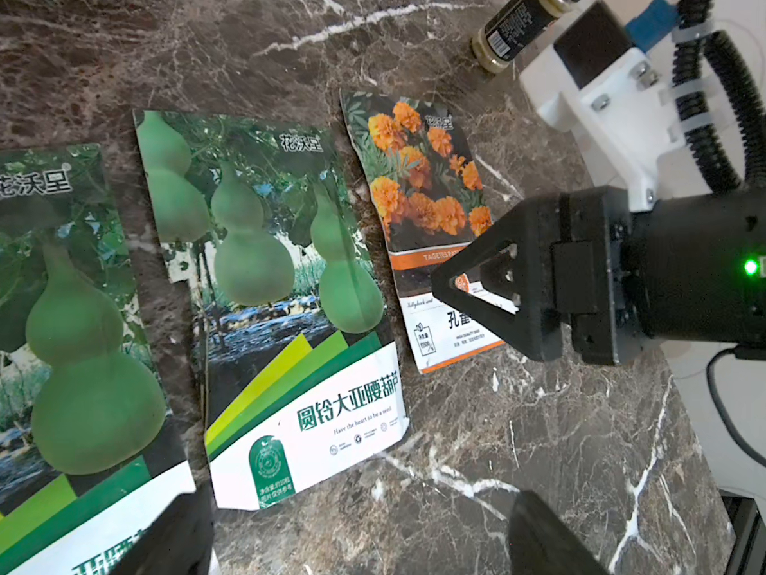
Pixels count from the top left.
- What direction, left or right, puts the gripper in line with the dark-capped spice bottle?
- Right.
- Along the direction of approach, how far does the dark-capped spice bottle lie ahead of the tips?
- 0.323 m.
